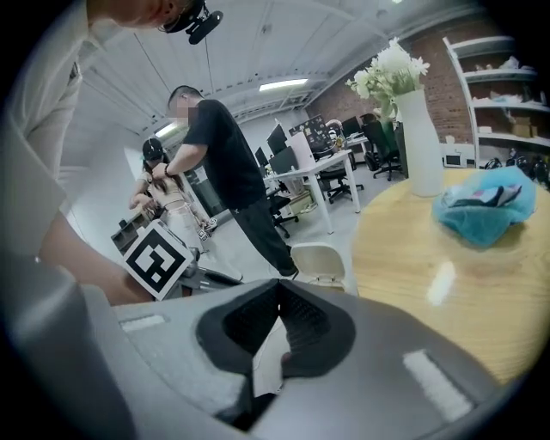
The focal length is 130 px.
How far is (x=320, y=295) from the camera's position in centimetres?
7.6

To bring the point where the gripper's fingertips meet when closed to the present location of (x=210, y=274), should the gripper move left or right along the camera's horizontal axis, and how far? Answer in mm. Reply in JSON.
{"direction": "left", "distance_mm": 106}

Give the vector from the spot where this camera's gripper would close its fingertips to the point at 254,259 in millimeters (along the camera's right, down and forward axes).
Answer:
(-286, 518, 1440)

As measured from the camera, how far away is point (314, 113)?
382.0cm

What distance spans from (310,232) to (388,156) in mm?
1877

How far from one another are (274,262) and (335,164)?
71.61 inches

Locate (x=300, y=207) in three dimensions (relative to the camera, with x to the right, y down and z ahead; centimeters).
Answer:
(37.9, -11.7, 219.3)

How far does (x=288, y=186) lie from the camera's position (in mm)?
2216

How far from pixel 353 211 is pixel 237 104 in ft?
11.92

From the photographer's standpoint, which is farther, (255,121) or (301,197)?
(255,121)

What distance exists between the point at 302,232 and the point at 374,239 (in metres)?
1.46

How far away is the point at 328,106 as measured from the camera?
10.446 ft

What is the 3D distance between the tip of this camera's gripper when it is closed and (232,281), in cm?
14.6

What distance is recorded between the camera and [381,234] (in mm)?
212

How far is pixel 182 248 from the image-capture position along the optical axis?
127mm

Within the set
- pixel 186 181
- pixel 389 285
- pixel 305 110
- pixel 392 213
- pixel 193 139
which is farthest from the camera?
pixel 305 110

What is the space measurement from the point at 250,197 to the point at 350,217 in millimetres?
1285

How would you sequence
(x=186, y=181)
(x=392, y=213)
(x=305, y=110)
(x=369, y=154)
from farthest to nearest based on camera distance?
(x=305, y=110) → (x=186, y=181) → (x=369, y=154) → (x=392, y=213)

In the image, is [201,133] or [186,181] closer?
[201,133]

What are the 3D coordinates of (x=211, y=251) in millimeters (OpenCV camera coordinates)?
(-621, 347, 1104)

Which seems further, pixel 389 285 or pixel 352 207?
pixel 352 207

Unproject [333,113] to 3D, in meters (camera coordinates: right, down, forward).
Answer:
(1.709, -3.097, 3.207)

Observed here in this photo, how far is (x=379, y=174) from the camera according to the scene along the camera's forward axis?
2.19 m

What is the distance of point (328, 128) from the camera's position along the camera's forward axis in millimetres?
1795

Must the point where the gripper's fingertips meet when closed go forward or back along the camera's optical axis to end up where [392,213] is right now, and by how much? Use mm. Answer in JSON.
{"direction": "forward", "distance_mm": 133}

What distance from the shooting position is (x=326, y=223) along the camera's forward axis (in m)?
1.33

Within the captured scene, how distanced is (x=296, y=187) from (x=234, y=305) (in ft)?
7.06
